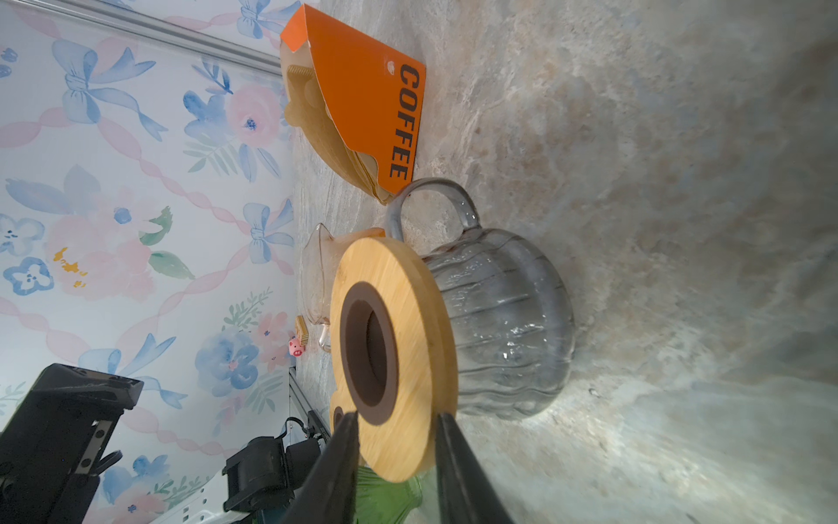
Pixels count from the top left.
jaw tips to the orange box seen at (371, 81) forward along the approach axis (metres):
0.207
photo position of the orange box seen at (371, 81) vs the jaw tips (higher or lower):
higher
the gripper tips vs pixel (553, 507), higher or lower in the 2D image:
higher
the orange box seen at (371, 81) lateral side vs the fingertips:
left
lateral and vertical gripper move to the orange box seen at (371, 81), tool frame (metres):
left: 0.017, then up: 0.103
